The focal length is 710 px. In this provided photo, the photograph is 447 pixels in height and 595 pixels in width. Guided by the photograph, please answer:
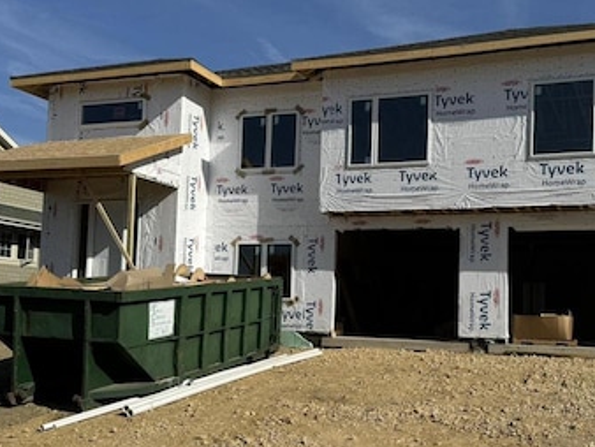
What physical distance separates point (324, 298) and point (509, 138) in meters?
5.27

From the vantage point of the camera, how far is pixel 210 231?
17449mm

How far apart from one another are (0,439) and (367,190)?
925cm

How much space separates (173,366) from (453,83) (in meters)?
8.69

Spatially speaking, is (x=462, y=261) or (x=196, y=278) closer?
(x=196, y=278)

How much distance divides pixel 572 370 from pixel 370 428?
16.6 feet

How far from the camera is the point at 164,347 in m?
9.67

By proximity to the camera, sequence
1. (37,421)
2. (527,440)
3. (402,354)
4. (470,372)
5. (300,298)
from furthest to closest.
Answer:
1. (300,298)
2. (402,354)
3. (470,372)
4. (37,421)
5. (527,440)

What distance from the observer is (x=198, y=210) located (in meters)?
17.3

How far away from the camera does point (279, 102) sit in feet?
56.7

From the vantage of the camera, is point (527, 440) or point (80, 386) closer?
point (527, 440)

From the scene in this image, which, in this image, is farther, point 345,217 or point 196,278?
point 345,217

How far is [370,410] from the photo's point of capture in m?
8.70

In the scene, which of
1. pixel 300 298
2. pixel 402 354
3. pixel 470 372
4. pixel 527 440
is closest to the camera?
pixel 527 440

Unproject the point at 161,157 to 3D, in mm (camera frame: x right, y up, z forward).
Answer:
(-3009, 1449, 16163)

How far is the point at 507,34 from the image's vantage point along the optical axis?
16009 mm

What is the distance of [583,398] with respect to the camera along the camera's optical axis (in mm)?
9096

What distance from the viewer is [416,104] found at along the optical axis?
15330mm

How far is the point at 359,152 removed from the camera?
15.6m

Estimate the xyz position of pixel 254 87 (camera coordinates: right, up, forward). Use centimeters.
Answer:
(-102, 327, 1751)

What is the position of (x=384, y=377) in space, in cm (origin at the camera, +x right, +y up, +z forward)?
(136, -240, 1090)

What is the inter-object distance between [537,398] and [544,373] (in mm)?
2011

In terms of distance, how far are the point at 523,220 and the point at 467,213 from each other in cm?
115
